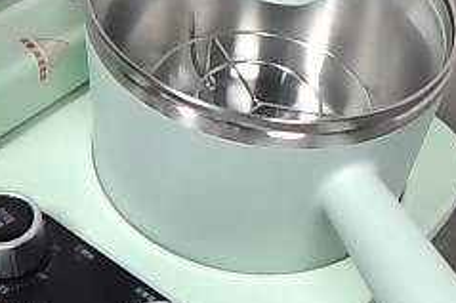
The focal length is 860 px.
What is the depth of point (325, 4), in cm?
35.8
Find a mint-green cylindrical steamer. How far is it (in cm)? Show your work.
Position in the image: (271, 39)
Edges: (94, 157), (430, 123)
Span in the image = √((430 - 94)² + (157 - 123)²) = 338 px
Actual span ≈ 14.7 cm
Depth = focal length × actual span / span in the image = 860 × 14.7 / 338 = 37.4 cm
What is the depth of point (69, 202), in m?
0.389
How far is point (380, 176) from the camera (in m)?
0.348
